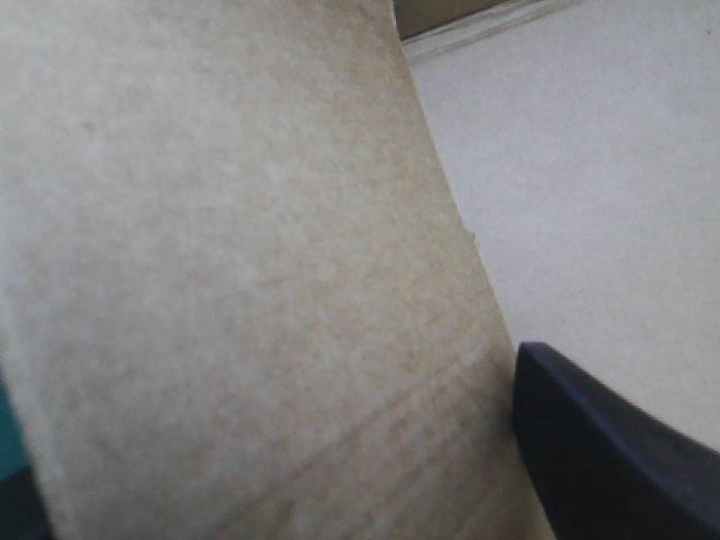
The surface at (717,383) has a depth from the camera of 15.8 cm.
The surface at (690,272) appears at a camera distance of 15.9 cm.
The distance between the lens and the surface at (576,127) is 16.2 cm.
